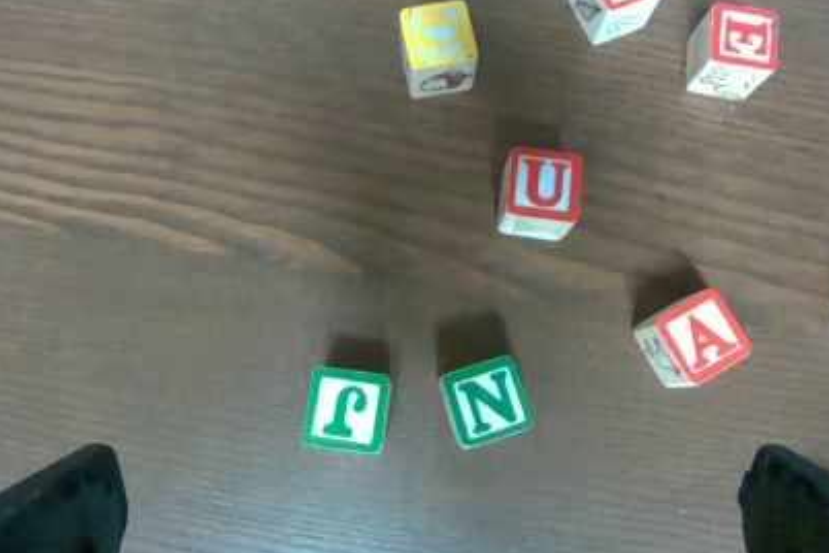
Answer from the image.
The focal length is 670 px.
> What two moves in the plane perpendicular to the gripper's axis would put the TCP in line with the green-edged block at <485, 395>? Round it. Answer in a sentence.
The in-plane displacement from the gripper axis to the green-edged block at <485, 395> amounts to 2 cm right and 9 cm down.
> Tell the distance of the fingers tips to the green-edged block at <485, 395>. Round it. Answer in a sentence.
The green-edged block at <485, 395> sits 17 cm from the gripper's fingertips.
